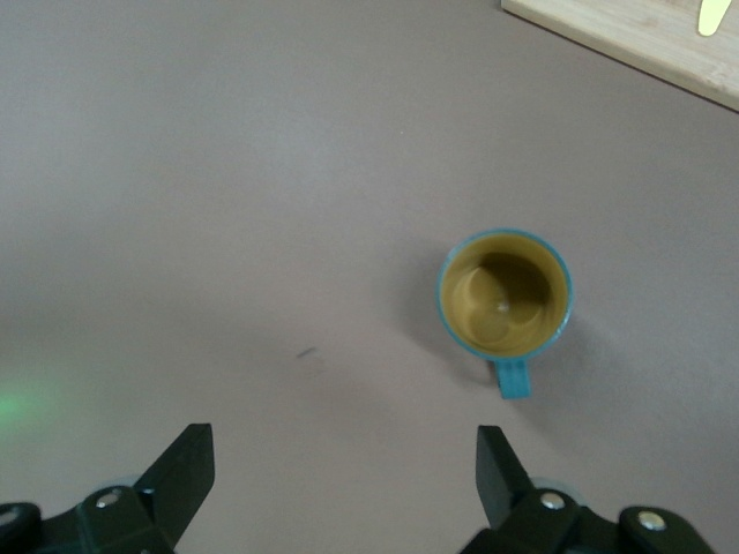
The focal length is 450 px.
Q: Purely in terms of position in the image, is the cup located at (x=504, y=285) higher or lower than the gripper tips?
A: In the image, the cup located at (x=504, y=285) appears higher than the gripper tips.
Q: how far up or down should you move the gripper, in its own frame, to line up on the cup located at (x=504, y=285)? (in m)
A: The TCP, moving up or down in the end effector's frame to center on the cup located at (x=504, y=285), needs to go 0.041 meters up.
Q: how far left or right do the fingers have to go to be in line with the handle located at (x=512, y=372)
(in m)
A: I need to move sideways to line up with the handle located at (x=512, y=372), and the move is 0.098 meters right.
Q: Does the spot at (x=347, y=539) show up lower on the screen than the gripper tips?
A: Yes.
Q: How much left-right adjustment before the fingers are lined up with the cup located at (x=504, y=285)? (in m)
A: Laterally, the cup located at (x=504, y=285) lies away from the gripper tips by 0.118 meters right.
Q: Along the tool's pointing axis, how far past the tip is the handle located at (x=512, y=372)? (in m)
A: Along the gripper's pointing direction, the handle located at (x=512, y=372) lies ahead of the fingertips by 0.117 meters.
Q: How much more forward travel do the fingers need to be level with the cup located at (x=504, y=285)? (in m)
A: The forward offset of the cup located at (x=504, y=285) from the gripper's fingertips along the approach axis is 0.209 meters.
